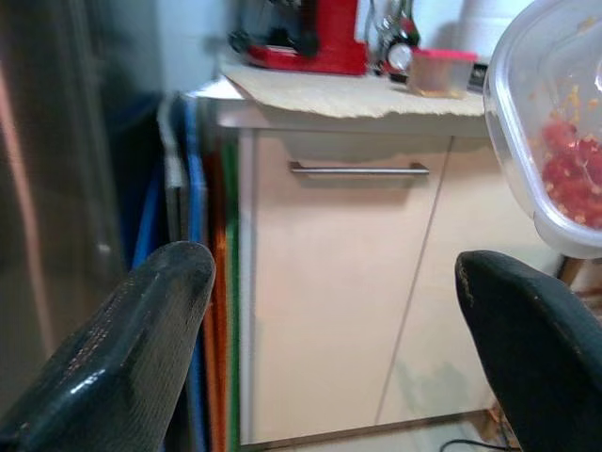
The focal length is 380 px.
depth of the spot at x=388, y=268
approximately 649 mm
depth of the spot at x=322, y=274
approximately 625 mm
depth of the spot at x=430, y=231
approximately 629 mm
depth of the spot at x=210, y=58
approximately 934 mm
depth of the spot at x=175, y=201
approximately 401 mm
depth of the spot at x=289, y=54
approximately 801 mm
